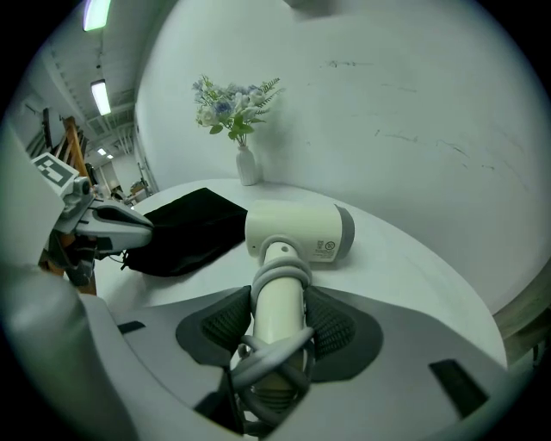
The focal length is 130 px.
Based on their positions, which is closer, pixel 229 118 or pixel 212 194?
pixel 229 118

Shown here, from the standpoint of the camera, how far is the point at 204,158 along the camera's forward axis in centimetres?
61.2

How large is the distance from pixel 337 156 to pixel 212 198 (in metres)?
0.354

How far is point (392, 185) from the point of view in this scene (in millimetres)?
233

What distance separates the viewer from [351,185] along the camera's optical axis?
29.4 centimetres

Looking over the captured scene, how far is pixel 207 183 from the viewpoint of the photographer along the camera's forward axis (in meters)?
0.540

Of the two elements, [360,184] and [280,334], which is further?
[360,184]

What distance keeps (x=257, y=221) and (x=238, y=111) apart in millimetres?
281

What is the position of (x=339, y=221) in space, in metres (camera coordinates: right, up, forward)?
(0.062, 0.000, 0.123)

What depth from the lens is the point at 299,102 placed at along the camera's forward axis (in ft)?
0.836

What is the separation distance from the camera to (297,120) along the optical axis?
0.285 metres

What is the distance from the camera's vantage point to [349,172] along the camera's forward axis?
0.282 metres

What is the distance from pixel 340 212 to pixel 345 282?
3.55 inches

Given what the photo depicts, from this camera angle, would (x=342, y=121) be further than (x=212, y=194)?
No

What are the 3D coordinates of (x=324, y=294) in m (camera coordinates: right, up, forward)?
(0.032, -0.050, 0.080)

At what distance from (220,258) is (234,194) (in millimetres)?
252

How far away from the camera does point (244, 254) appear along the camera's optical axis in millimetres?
193

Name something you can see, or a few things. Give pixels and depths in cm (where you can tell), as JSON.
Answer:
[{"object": "grey cord", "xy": [268, 357]}, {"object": "hair dryer", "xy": [297, 231], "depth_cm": 12.3}]
